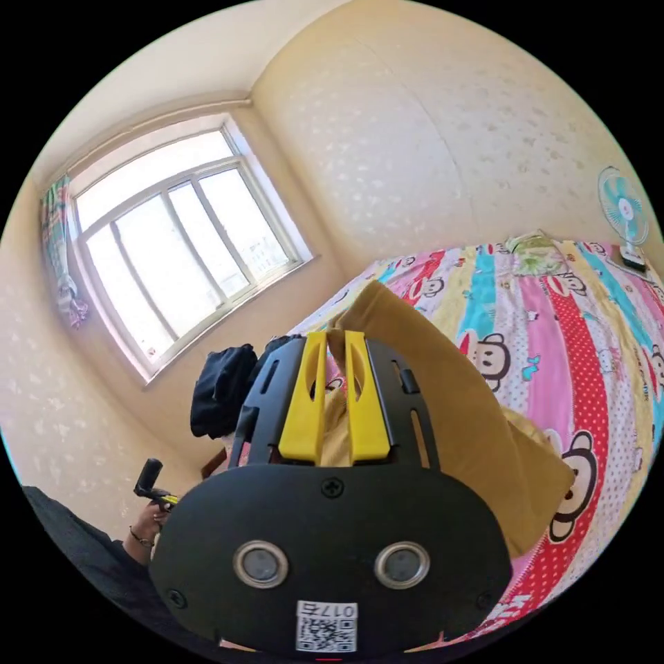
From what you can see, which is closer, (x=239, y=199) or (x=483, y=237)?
(x=483, y=237)

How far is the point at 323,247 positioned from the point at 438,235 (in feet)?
4.42

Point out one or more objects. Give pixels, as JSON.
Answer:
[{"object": "yellow long sleeve", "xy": [443, 388]}]

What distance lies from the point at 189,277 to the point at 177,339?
2.088 feet

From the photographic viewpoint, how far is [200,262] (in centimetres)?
162.3

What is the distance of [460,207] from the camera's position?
108.0cm

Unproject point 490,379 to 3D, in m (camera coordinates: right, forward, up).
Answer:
(0.472, 0.471, -0.119)

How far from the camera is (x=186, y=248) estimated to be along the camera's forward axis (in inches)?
60.60

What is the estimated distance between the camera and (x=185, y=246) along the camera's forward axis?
152.5 cm

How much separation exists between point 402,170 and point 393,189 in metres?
0.20

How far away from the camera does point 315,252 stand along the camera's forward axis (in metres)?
2.17

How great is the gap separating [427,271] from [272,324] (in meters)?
1.52

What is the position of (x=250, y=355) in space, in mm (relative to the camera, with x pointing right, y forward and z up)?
(-401, 885, -73)

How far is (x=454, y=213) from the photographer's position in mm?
1145

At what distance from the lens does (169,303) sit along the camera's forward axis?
4.937ft

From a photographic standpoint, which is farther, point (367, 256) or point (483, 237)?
point (367, 256)

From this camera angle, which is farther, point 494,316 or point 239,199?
point 239,199

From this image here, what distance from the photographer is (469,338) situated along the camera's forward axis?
2.046 ft
